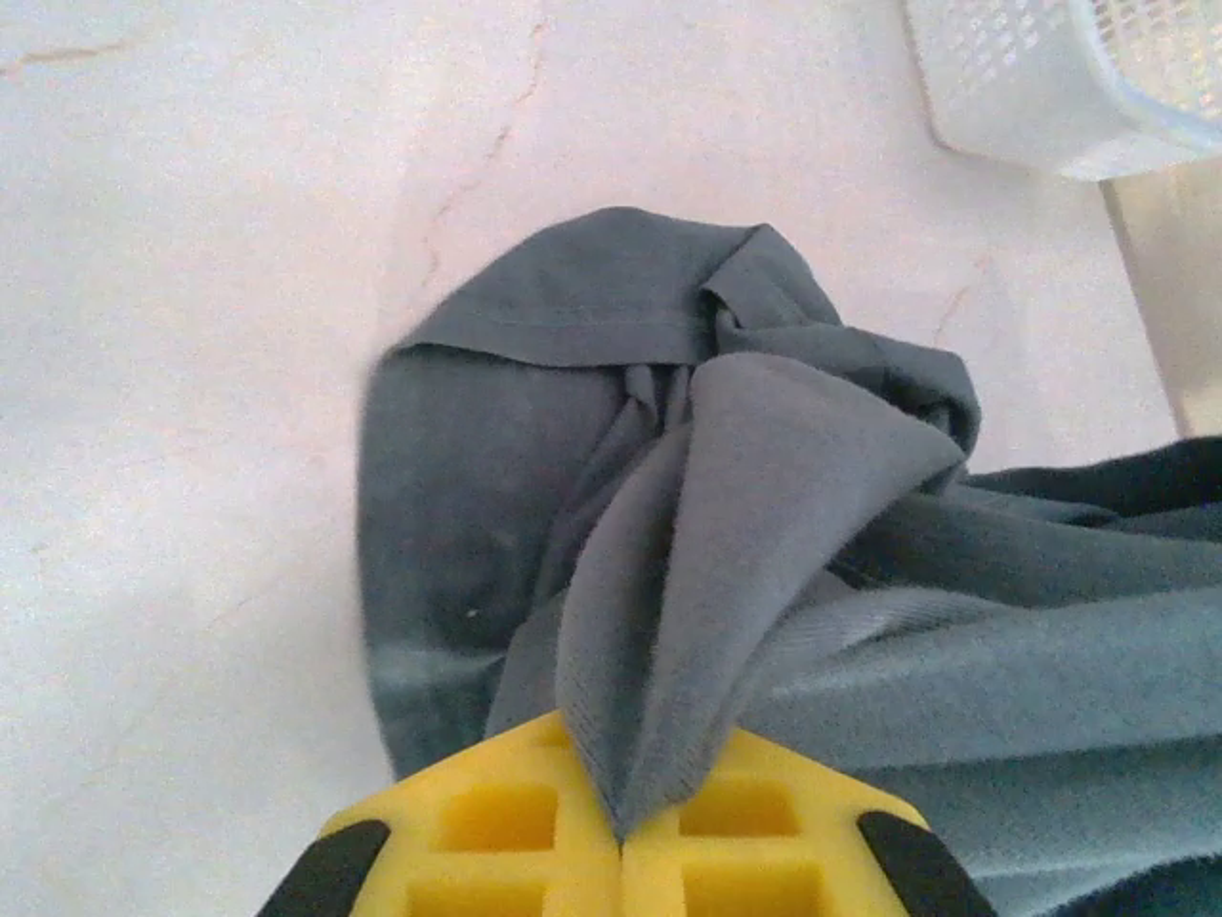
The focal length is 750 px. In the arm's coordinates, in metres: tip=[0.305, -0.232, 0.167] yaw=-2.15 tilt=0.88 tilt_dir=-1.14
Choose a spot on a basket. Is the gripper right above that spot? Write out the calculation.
Basket: at (1093, 90)
Where the gripper would land: (342, 692)
Error right in the image: about 0.301 m
Error up in the image: about 0.269 m
Image right, in the arm's axes = (cos(yaw), sin(yaw)) = (cos(-2.15), sin(-2.15)) = (-0.547, -0.837)
Image up, in the arm's axes = (-sin(yaw), cos(yaw)) = (0.837, -0.547)
Move = error right * image right + error up * image up = 0.301 * (-0.547, -0.837) + 0.269 * (0.837, -0.547) = (0.061, -0.399) m
New position = tip + move = (0.305, -0.232) + (0.061, -0.399) = (0.366, -0.631) m
Distance to move = sqrt(0.061^2 + (-0.399)^2) = 0.404 m
Lined up (within 0.02 m)? 0.404 >= 0.02, so no
